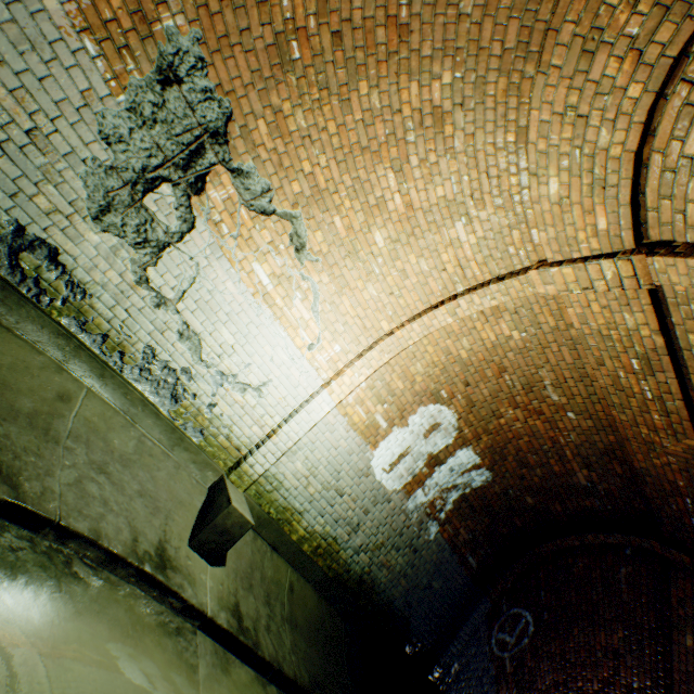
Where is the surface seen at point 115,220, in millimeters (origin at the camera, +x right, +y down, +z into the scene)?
(-2016, -1100, 3021)

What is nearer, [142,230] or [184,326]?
[142,230]

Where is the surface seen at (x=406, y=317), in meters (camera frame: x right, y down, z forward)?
(0.83, -0.42, 4.85)

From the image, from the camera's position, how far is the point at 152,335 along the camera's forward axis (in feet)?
11.7

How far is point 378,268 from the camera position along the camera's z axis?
14.9 ft

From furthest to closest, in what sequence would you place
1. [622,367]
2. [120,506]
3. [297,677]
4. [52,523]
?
[622,367], [297,677], [120,506], [52,523]

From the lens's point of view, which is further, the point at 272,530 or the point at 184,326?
the point at 272,530

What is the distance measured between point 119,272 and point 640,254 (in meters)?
4.59

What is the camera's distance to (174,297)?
141 inches

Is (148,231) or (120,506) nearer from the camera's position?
(120,506)

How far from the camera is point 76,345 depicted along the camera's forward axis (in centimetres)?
314

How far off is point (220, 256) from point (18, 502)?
8.48ft

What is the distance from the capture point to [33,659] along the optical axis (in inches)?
63.3

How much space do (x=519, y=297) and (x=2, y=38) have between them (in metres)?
4.74

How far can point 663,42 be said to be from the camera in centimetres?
217

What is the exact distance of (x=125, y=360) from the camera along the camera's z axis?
351 centimetres

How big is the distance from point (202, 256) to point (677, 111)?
158 inches

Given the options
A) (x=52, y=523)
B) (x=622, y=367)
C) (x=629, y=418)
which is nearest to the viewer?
(x=52, y=523)

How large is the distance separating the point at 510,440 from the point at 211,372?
15.4 feet

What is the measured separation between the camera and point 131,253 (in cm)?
321

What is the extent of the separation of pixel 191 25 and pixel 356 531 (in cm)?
590

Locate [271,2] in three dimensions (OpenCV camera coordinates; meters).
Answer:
(-0.59, -2.69, 2.71)

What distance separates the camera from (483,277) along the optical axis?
4383 mm
